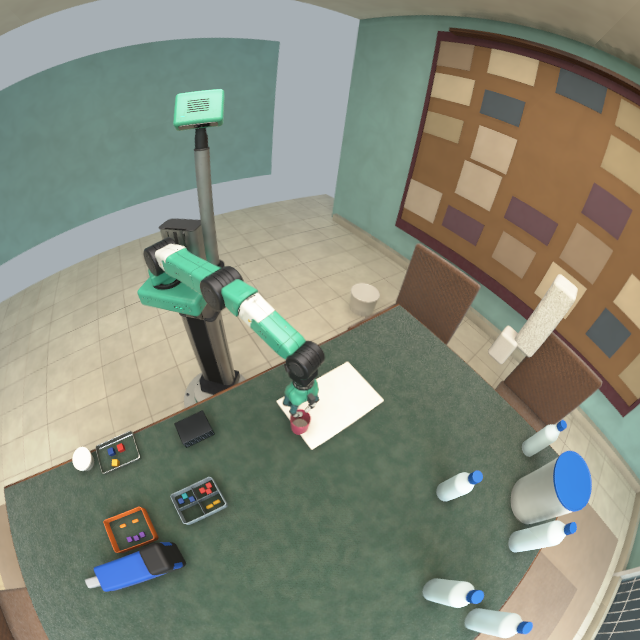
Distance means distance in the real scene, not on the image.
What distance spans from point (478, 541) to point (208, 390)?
5.413 feet

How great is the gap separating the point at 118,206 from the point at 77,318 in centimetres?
296.5

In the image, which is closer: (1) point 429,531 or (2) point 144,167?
(1) point 429,531

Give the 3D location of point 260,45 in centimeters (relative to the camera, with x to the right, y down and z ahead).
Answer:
(-109.8, -506.3, 323.2)

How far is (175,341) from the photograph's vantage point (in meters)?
2.065

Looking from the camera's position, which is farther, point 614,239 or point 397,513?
point 614,239

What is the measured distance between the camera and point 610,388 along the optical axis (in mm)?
1431

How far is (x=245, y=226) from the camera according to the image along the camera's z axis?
353.6 cm

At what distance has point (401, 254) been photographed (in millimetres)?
3203

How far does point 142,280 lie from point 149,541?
2697 millimetres

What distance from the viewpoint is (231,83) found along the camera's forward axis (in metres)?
3.559

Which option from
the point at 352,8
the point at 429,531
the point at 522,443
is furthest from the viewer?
the point at 352,8

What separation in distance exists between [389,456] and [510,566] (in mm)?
694

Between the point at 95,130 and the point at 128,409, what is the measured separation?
177.46 inches

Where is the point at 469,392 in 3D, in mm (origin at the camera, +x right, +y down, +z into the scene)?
(679, 329, 1105)

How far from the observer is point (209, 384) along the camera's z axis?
5.481ft

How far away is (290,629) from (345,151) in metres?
4.204

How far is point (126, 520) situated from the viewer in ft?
1.913

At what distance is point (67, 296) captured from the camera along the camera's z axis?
7.415ft

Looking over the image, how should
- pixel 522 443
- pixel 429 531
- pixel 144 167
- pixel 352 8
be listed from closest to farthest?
1. pixel 429 531
2. pixel 522 443
3. pixel 352 8
4. pixel 144 167

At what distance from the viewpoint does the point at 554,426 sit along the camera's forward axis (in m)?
0.767

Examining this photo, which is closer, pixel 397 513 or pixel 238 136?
pixel 397 513

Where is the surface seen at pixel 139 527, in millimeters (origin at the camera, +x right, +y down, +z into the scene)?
(-583, 671, 581)
